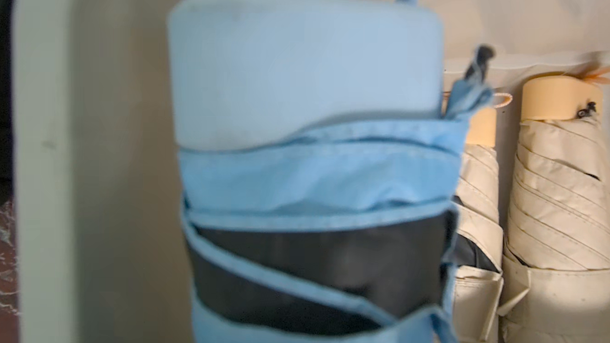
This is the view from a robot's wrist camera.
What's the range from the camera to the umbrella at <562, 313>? Depth: 16.0 cm.
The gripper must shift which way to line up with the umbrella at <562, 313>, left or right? From what I can see, right.
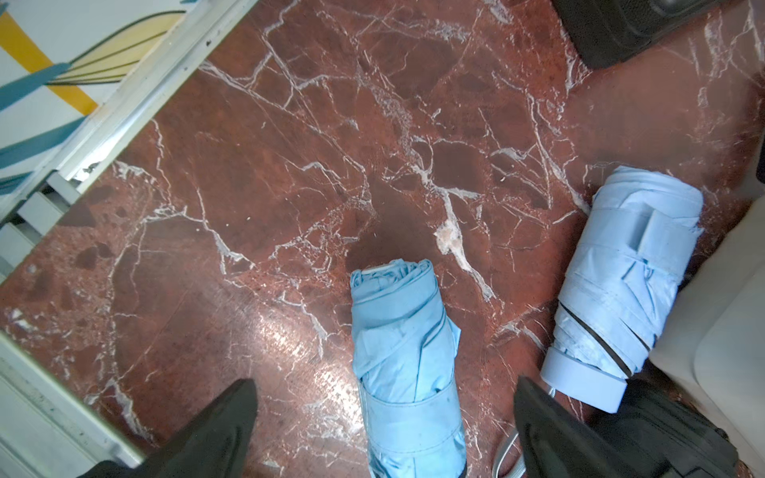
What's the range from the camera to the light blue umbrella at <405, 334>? Depth: 15.0 cm.
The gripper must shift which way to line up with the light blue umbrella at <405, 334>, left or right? From what I can see, right.
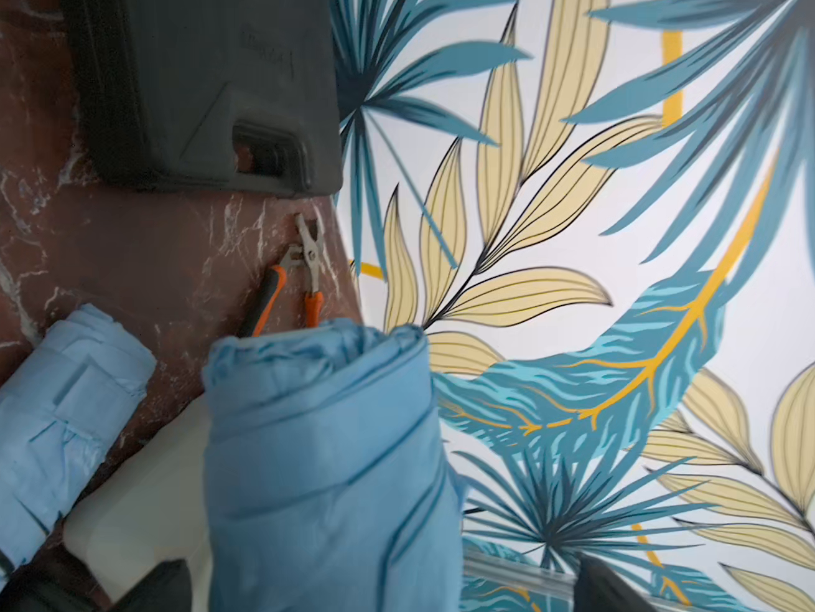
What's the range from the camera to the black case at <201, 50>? Depth: 27.0 cm.
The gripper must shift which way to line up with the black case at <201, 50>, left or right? From what I can see, left.
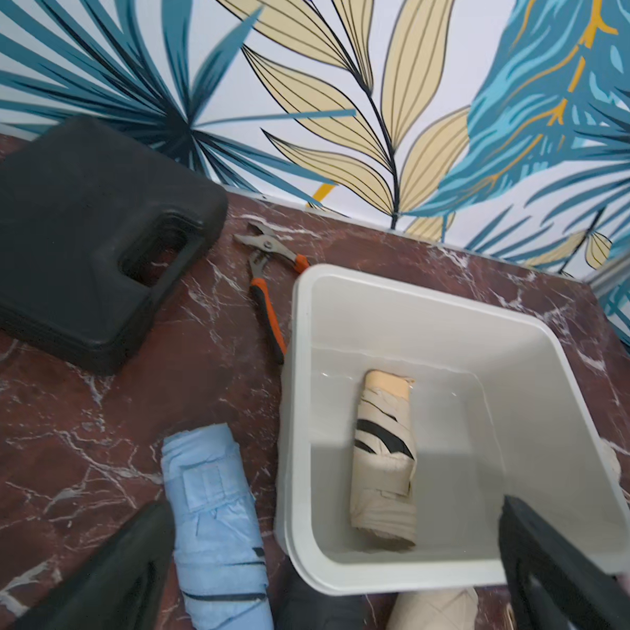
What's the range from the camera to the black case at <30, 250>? Depth: 29.8 cm.
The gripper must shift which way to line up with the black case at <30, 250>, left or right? From what I can see, left.
